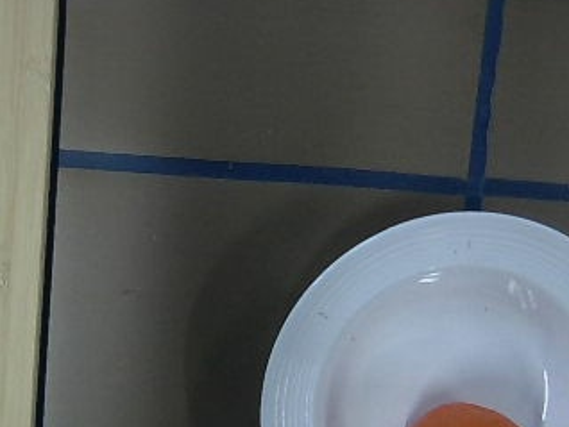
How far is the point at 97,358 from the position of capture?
46.8 centimetres

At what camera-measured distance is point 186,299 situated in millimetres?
474

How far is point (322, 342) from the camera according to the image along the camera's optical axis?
18.01 inches

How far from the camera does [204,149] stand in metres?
0.467

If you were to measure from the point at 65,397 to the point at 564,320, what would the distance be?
0.286m

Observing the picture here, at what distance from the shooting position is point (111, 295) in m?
0.466

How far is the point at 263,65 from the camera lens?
46.8 cm

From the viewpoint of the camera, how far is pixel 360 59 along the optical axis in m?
0.476

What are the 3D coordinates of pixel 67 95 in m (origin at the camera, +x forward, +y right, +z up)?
(0.452, -0.120, 0.066)

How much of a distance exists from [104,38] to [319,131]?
0.428ft

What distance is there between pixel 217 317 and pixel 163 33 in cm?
16.4

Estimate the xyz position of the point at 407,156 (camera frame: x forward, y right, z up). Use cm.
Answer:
(48.6, 6.9, 3.2)

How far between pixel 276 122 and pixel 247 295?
0.330ft

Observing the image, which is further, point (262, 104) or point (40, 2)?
point (262, 104)

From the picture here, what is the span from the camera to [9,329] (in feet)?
1.469

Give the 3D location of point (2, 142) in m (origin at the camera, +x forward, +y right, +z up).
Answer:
(0.440, -0.153, 0.039)

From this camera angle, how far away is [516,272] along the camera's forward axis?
1.549 feet

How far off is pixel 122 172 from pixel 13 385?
0.135m

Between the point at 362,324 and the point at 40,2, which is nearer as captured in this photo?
the point at 40,2

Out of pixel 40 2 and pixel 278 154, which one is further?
pixel 278 154

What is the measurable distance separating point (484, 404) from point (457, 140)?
15.6 cm
